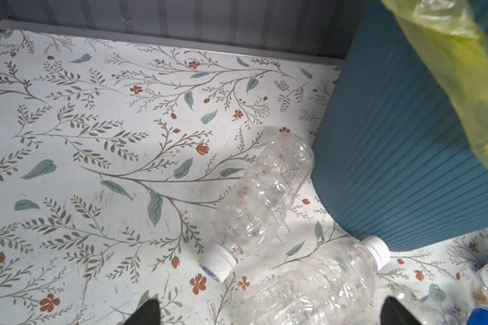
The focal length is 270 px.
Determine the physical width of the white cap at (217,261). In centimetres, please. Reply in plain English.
2.9 centimetres or so.
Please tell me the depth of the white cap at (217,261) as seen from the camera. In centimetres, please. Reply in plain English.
Close to 23.7 centimetres.
